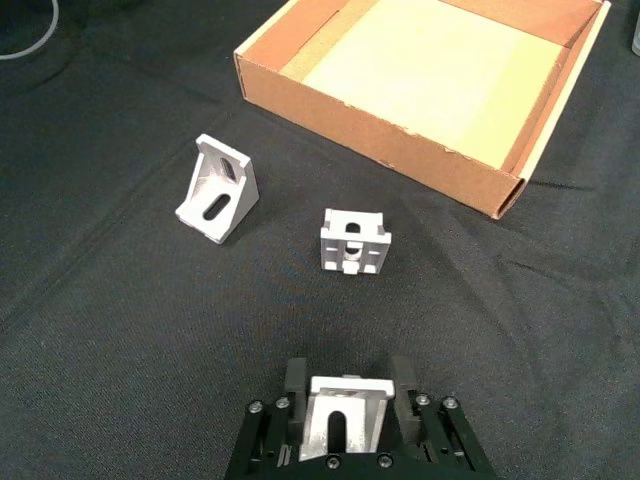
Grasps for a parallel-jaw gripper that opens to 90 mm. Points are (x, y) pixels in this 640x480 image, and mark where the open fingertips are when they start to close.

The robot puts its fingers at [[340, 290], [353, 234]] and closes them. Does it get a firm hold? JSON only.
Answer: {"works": true}

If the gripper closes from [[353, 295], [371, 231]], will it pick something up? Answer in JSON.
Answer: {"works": true}

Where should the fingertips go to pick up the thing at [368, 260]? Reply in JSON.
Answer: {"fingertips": [[284, 266], [414, 255]]}

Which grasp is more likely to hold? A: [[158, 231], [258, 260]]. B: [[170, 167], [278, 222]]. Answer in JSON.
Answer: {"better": "B", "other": "slips"}

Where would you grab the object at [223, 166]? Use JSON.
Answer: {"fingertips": [[181, 180], [254, 222]]}

